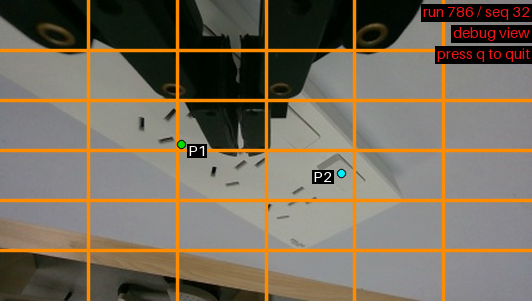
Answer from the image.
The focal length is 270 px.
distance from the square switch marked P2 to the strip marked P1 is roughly 8.6 centimeters
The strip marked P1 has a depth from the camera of 13.6 centimeters.
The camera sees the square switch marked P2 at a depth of 14.9 centimeters.
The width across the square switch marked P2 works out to 1.4 centimeters.
